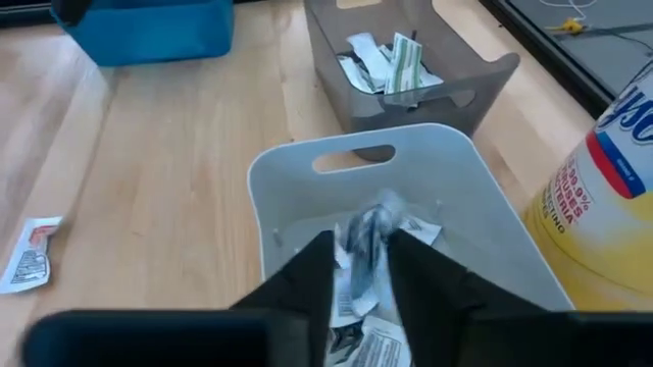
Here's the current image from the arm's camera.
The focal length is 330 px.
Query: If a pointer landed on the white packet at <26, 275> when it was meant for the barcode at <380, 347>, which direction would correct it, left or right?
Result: right
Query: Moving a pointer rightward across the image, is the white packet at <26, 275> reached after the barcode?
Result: no
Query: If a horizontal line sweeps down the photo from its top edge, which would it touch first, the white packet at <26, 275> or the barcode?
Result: the white packet
